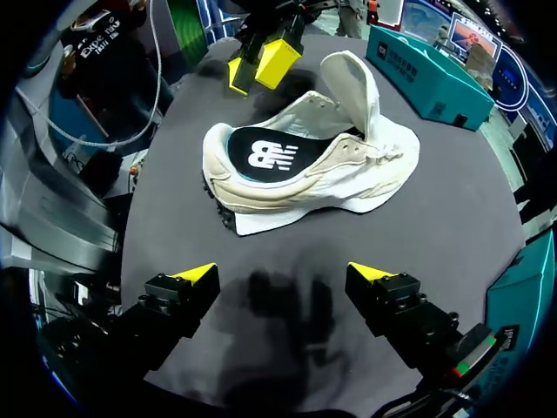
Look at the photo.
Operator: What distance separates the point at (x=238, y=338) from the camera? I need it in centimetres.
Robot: About 16.1 cm.
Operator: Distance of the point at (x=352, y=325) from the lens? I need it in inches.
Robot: Looks like 6.3 in.
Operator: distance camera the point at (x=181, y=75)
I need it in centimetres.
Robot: It's 196.5 cm away.
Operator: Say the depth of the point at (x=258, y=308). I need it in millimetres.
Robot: It's about 177 mm away.
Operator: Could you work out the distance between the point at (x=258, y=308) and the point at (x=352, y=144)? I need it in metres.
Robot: Around 0.189 m, point to point.
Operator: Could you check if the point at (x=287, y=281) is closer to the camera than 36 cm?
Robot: yes
